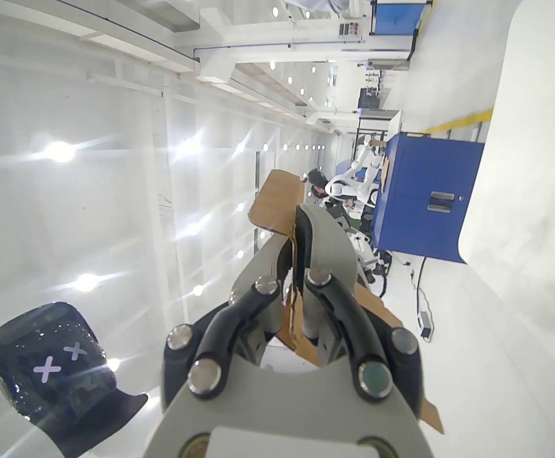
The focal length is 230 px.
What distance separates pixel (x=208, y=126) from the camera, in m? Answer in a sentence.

In camera coordinates, pixel (x=208, y=126) has a depth of 4.71 m.

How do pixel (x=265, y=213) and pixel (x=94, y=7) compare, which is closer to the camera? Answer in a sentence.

Of pixel (x=265, y=213) and pixel (x=94, y=7), nearest the camera position is pixel (x=265, y=213).

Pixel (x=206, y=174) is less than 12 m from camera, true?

Yes

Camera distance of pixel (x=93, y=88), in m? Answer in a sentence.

Pixel (x=93, y=88) has a depth from the camera of 3.07 m.

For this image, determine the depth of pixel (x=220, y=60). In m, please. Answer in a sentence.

The distance between the lens and pixel (x=220, y=60) is 4.07 m.

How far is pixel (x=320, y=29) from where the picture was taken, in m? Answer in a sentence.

As far as I can tell, pixel (x=320, y=29) is 3.86 m from the camera.

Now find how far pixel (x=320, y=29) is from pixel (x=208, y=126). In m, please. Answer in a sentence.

A straight line from pixel (x=208, y=126) to pixel (x=320, y=29) would be 2.73 m long.

